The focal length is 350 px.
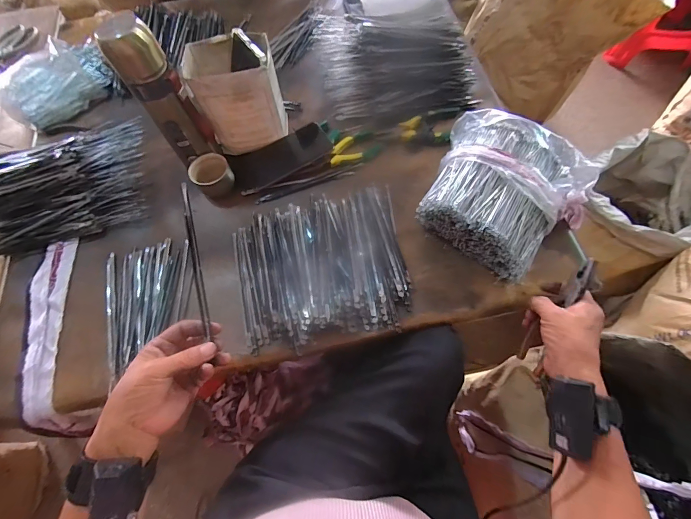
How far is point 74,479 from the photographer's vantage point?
11.66 inches

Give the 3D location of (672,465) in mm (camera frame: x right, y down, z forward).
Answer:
(579, 365, 611)

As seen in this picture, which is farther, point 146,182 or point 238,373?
point 238,373

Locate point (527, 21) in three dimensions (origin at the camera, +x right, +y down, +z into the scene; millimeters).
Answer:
(466, -611, 887)

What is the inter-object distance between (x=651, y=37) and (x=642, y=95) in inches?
8.65

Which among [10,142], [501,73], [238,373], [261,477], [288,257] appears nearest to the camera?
[261,477]

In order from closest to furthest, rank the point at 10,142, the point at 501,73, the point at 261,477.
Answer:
the point at 261,477 → the point at 10,142 → the point at 501,73

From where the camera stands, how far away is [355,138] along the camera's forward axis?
0.607 meters

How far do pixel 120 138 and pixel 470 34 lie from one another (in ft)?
3.276

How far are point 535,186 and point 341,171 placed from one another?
0.964 ft

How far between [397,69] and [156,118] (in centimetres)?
39.0

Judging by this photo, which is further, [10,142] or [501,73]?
[501,73]

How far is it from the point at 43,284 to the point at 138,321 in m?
0.177

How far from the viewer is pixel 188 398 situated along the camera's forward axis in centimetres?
36.0

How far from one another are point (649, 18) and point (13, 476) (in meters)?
1.838

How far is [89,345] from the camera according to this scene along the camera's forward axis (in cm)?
49.7

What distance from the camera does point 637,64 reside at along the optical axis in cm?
148.0

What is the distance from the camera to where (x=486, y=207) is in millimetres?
454

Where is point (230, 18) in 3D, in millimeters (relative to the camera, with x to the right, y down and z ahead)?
(-256, -537, 771)

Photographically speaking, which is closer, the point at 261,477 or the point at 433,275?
the point at 261,477

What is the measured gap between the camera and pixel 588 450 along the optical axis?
31.4 cm

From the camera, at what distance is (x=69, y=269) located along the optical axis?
0.545 m

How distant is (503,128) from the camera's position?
0.496 meters
